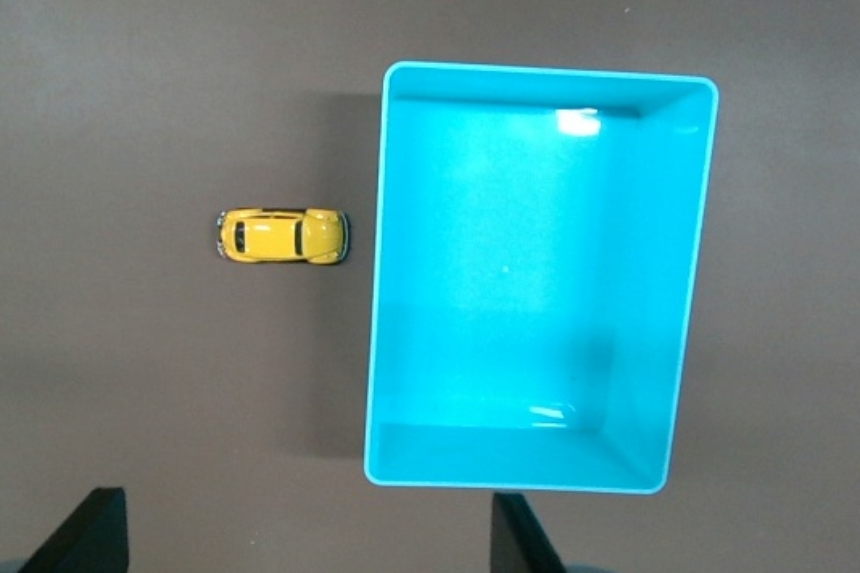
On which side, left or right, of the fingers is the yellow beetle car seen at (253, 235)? left
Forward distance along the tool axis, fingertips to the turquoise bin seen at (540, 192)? 39 centimeters
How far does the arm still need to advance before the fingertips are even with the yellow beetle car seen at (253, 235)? 35 centimeters
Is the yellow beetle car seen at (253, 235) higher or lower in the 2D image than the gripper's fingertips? higher
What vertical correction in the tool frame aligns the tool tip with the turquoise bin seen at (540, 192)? 9 centimeters up
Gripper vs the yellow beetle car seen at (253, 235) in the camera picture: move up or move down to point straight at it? up
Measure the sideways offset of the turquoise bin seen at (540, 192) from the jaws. 17 centimeters right
